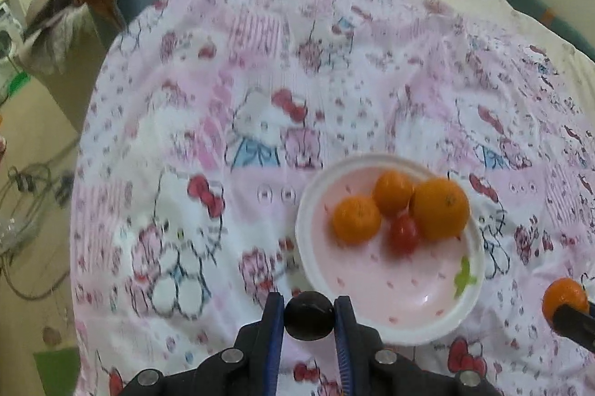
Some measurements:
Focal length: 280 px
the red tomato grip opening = 3.1 cm
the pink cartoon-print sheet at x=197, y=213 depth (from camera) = 23.4 cm
